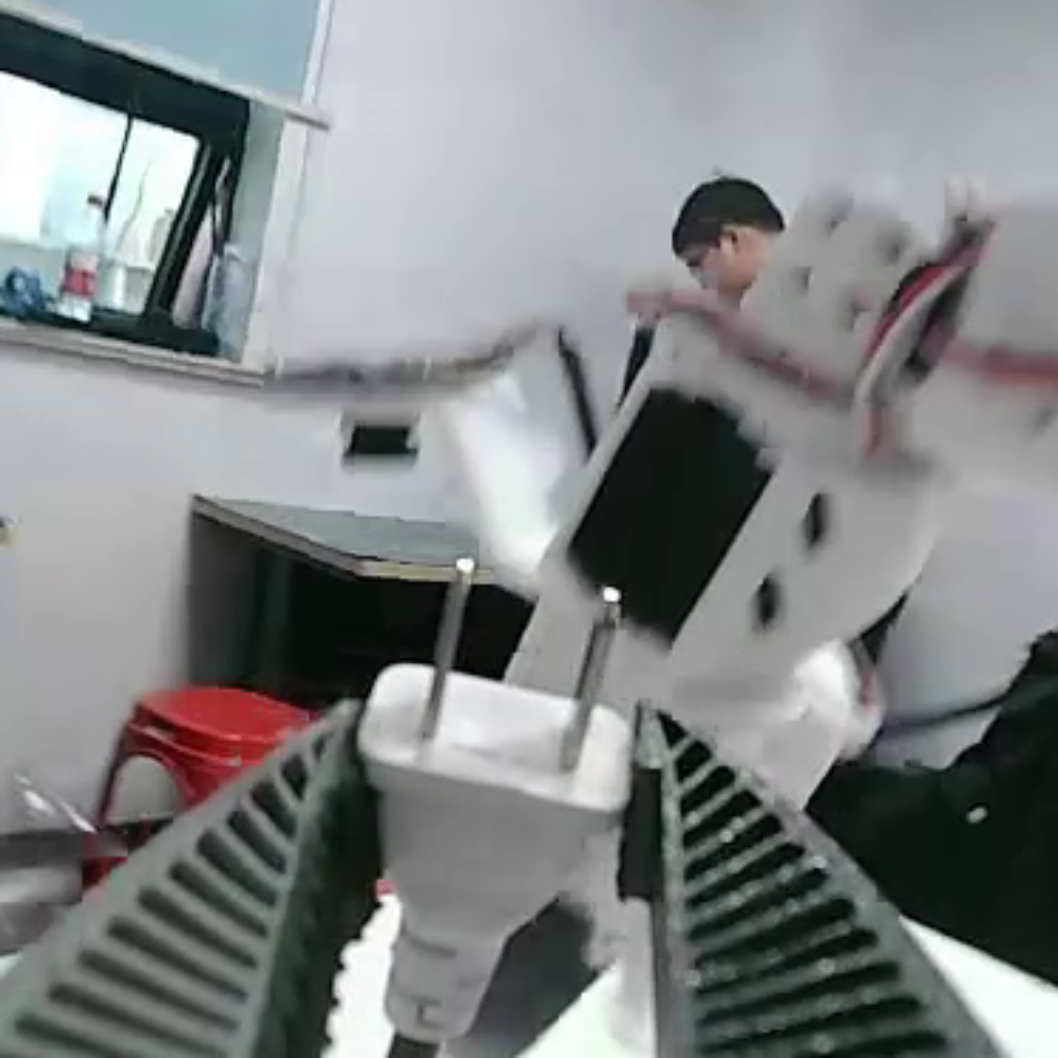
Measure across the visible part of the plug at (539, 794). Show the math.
Physical span ≈ 2.2 cm
Edge pixels: (381, 808), (627, 787)
Span in pixels = √((627 − 381)² + (808 − 787)²) = 247 px
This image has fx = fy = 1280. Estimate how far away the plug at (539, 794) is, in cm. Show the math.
Distance = focal length × physical span / span in pixels = 1280 × 2.2 / 247 = 11.4 cm
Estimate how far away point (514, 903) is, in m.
0.120
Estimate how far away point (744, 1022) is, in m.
0.086
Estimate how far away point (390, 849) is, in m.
0.120
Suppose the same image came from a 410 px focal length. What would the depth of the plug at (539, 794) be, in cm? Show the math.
Distance = focal length × physical span / span in pixels = 410 × 2.2 / 247 = 3.7 cm
